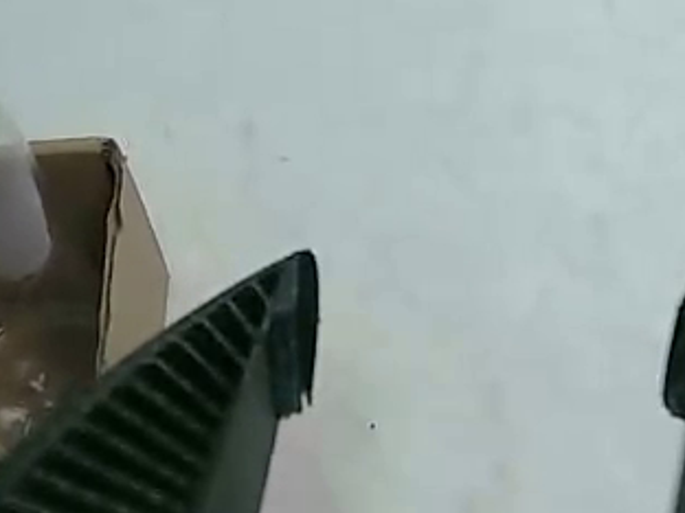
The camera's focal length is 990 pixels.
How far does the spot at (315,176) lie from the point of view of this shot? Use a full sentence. In this image, the depth of the spot at (315,176) is roughly 260 mm.
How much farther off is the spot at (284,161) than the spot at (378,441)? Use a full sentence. In this image, the spot at (284,161) is behind the spot at (378,441) by roughly 41 mm.
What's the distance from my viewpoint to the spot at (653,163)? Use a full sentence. Measured from the camera, the spot at (653,163) is 252 mm away.
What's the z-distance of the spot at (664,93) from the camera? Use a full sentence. Seen from the camera, the spot at (664,93) lies at a depth of 265 mm.
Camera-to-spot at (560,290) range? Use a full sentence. The distance between the lens and the spot at (560,290) is 236 mm.
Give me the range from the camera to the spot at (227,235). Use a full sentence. Seen from the camera, the spot at (227,235) lies at a depth of 253 mm.
